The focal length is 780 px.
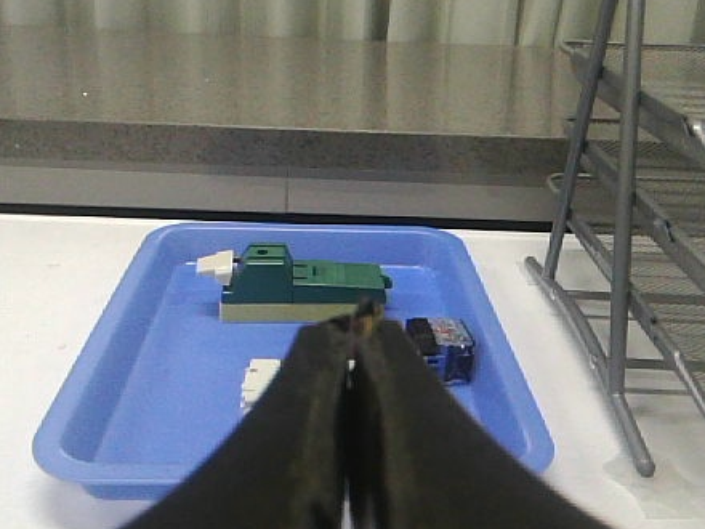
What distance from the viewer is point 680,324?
22.21 inches

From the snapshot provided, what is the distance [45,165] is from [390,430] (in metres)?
0.732

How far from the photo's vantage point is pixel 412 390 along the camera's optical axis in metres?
0.096

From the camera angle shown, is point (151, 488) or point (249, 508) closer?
point (249, 508)

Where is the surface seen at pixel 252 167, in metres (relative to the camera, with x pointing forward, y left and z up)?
(0.747, 0.096, 0.093)

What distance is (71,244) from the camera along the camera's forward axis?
0.697m

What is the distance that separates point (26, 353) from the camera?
0.533 m

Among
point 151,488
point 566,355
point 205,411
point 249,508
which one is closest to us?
point 249,508

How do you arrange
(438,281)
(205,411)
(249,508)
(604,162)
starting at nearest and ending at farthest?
(249,508)
(205,411)
(604,162)
(438,281)

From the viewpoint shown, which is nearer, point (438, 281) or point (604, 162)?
point (604, 162)

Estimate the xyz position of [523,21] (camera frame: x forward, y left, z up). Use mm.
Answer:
(1267, -281, 399)

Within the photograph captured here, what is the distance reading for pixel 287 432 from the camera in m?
0.088

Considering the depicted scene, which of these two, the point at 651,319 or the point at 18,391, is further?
the point at 18,391

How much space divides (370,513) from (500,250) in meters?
0.643

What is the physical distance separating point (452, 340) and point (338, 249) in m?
0.198

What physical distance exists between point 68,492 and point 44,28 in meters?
1.035

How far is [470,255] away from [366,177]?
0.509 ft

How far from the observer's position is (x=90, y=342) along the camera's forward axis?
1.620 ft

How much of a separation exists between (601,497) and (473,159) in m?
0.384

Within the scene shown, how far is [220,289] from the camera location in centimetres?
62.5

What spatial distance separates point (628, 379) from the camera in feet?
1.727

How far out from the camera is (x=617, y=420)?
18.38 inches

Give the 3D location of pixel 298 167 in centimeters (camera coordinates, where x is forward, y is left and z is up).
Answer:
(74.7, 5.2, 9.3)
